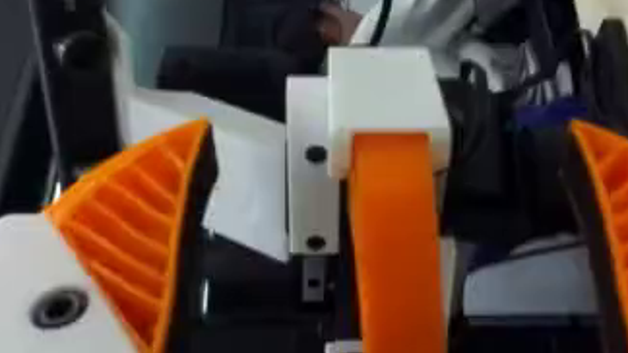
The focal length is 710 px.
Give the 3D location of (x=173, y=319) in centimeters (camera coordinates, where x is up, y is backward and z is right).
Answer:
(-2.4, -12.8, -2.4)

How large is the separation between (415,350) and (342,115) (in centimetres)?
6.4

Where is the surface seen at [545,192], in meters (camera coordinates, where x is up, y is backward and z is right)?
(-0.009, -0.377, 0.126)

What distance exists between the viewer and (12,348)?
0.118m

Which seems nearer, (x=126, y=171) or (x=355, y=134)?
(x=126, y=171)

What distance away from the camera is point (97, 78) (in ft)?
1.035

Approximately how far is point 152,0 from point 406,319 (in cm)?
355.8

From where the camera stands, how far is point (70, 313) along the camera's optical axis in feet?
0.406

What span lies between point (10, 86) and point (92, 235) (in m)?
2.728

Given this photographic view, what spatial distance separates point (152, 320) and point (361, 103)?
0.094 meters

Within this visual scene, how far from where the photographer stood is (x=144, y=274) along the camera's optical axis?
0.132m

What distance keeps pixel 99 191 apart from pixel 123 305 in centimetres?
3.3

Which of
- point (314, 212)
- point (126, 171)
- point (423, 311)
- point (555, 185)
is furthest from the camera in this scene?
point (555, 185)

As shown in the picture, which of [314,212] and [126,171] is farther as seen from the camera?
[314,212]

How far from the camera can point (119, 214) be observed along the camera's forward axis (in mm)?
148

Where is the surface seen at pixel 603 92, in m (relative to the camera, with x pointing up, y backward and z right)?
(0.052, -0.425, 0.180)

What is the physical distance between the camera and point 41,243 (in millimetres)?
138

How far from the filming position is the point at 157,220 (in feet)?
0.476

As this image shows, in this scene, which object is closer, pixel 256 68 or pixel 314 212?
pixel 314 212

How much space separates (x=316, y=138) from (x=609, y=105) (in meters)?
0.247

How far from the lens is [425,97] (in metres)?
0.199

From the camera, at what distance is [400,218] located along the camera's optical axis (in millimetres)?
179

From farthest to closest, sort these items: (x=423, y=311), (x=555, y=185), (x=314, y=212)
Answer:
(x=555, y=185)
(x=314, y=212)
(x=423, y=311)
